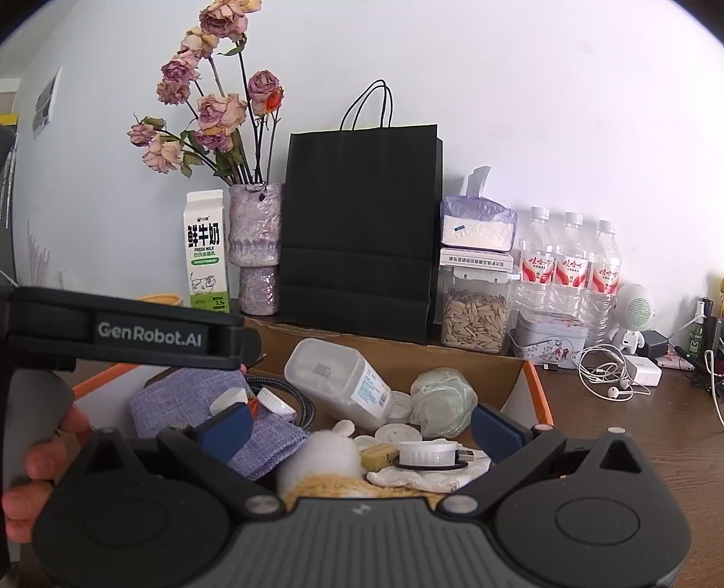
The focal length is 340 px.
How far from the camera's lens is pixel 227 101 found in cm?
40.7

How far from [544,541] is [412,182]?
474 mm

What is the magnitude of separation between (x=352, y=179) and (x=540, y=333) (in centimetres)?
36.1

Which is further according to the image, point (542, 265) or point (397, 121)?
point (397, 121)

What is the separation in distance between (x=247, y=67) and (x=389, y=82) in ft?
1.140

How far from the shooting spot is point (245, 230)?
1.788ft

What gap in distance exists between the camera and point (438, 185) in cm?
45.0

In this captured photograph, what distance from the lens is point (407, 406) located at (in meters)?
0.310

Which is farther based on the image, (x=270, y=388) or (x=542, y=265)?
(x=542, y=265)

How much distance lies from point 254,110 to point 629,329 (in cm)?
71.8

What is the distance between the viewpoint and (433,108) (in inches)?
19.59

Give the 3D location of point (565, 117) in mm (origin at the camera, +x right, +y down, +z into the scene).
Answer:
(354, -366, 424)

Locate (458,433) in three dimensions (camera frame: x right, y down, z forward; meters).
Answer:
(0.082, 0.092, 0.274)

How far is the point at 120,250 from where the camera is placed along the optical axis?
0.869 m

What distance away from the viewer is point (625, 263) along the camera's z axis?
1.519 ft

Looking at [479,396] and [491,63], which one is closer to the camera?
[479,396]

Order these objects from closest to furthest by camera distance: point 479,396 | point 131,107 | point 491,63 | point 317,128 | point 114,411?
1. point 114,411
2. point 479,396
3. point 491,63
4. point 317,128
5. point 131,107

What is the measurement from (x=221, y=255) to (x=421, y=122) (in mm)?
428

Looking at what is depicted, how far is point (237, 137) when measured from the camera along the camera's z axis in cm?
46.5

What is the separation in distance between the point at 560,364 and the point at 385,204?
0.350 metres

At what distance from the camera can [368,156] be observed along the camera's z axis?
18.40 inches

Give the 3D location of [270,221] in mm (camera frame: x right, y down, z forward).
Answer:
(-159, -182, 547)

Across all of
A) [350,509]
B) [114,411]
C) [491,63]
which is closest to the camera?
[350,509]
